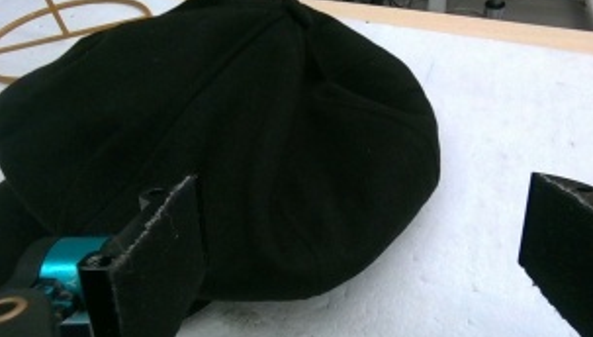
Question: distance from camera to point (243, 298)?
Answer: 170 mm

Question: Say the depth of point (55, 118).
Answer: 194 mm

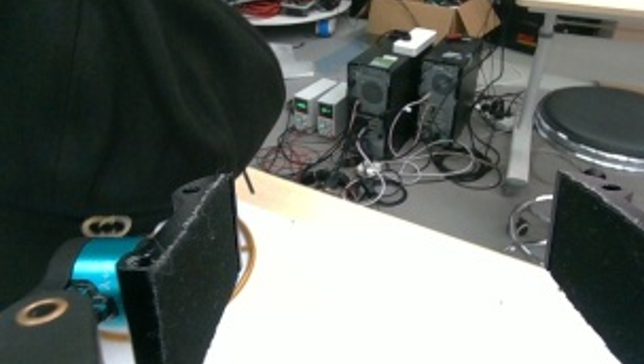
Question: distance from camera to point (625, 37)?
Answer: 1620 mm

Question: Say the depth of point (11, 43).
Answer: 225 mm

